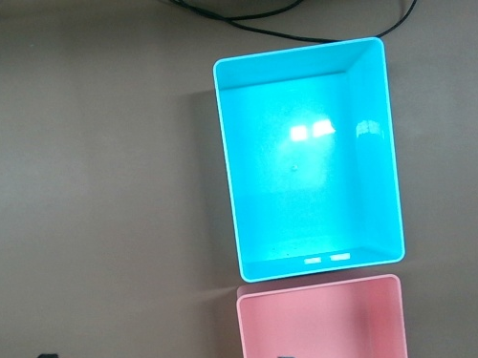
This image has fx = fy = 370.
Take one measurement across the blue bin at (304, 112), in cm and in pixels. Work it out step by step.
Physical size ≈ 25.3 cm
Edge pixels: (227, 171), (393, 148)
Size in pixels = √((393 - 227)² + (171 - 148)²) = 168 px
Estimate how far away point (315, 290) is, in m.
0.64
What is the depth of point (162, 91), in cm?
62.1
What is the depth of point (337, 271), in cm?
60.7
